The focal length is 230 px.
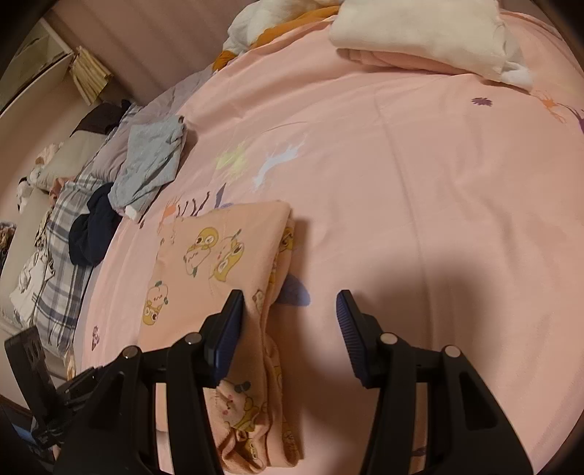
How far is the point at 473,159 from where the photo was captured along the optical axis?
126 mm

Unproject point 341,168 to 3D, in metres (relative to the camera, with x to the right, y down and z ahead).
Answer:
(0.044, -0.065, 0.193)

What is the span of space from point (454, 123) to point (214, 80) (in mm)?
460

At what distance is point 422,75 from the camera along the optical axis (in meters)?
0.200

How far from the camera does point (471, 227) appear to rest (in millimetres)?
110

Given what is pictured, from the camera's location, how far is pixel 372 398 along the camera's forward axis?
0.096m

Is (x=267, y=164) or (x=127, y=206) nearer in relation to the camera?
(x=267, y=164)

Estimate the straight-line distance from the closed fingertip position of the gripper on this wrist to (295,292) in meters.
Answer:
0.027

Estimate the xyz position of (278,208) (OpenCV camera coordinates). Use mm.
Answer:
(-10, -22, 154)

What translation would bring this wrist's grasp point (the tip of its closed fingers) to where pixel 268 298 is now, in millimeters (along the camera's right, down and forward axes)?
(-16, -2, 0)

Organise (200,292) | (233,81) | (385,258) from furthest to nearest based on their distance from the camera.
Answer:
(233,81), (200,292), (385,258)

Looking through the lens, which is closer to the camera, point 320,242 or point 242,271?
point 242,271

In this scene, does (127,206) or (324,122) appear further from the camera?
(127,206)

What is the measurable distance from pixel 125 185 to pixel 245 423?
0.586 metres

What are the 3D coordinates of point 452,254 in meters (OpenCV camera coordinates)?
(0.097, 0.008, 0.111)

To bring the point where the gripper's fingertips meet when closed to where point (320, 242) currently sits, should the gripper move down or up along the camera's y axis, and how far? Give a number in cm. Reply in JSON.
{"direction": "up", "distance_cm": 3.5}

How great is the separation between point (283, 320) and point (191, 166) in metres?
0.371

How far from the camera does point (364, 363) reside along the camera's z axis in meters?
0.069

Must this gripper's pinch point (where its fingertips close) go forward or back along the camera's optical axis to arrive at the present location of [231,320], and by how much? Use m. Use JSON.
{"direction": "back", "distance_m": 0.036}

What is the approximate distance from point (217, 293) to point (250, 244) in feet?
0.140

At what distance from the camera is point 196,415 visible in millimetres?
41

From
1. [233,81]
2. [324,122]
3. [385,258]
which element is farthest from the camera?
[233,81]

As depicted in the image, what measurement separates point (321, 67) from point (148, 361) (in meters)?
0.403

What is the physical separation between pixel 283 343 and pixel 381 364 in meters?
0.085

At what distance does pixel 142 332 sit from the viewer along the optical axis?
182 millimetres

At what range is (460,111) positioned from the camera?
148 millimetres

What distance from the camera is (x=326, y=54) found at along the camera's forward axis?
266 mm
